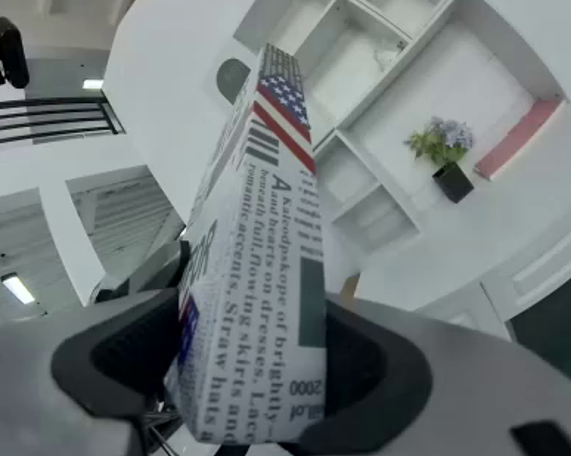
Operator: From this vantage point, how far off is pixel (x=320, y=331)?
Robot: 0.085 m.
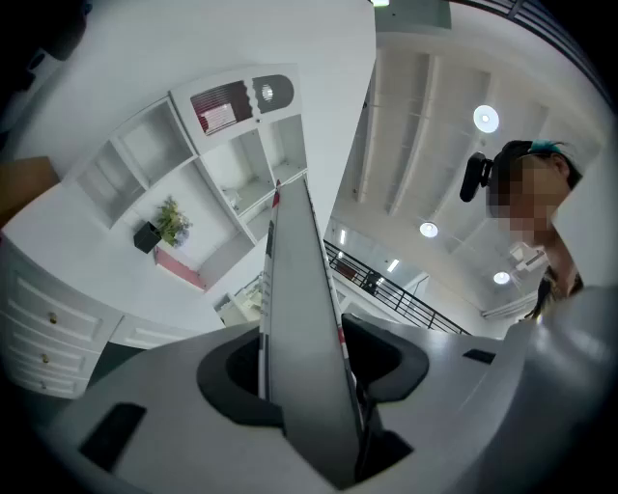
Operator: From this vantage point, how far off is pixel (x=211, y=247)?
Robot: 0.281 m.
